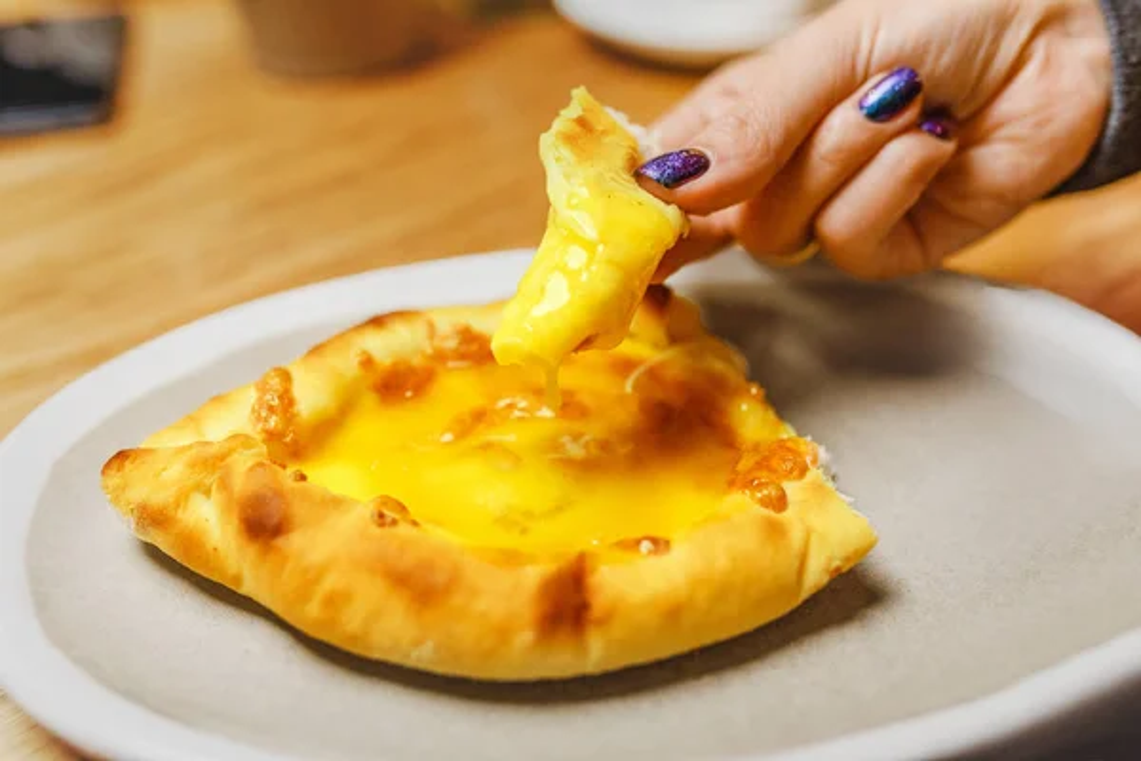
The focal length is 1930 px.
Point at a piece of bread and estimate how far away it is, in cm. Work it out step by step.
Pixel: (497, 497)
Edges: (103, 486), (868, 526)
Apparent span = √((868 - 103)² + (526 - 486)²) = 766 px
True span ≈ 18.5 cm
Distance = focal length · true span / apparent span = 1930 · 18.5 / 766 = 46.6 cm
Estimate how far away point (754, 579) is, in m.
0.45
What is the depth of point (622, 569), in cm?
44.6
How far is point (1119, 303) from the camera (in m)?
0.60
